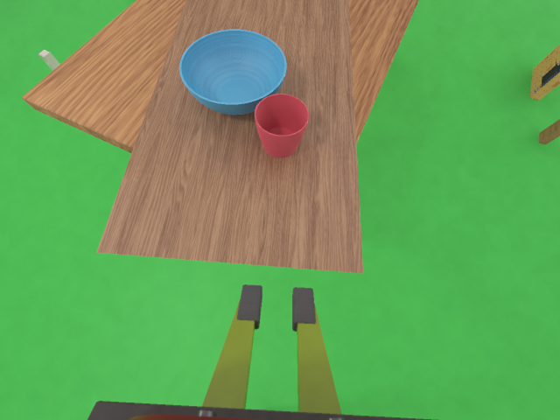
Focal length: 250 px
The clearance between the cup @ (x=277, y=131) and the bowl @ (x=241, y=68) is 7 mm.
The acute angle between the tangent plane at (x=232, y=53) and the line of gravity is 34 deg.
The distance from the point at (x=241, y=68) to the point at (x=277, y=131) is 152 mm.
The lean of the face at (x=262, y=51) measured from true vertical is 24 deg.
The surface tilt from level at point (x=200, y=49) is 74 deg.
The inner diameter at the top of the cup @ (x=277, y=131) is 73 mm.
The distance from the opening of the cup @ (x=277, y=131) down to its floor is 60 mm.
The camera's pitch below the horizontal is 67 deg.
